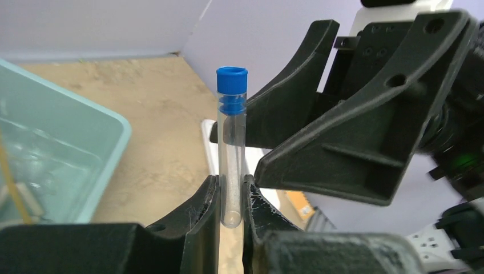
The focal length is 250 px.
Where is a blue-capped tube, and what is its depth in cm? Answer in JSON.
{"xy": [230, 75], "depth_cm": 9.7}
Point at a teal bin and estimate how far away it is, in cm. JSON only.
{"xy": [66, 136], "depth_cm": 40.1}
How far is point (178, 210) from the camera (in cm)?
8.9
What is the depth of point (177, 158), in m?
0.60
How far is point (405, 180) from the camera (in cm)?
66.0
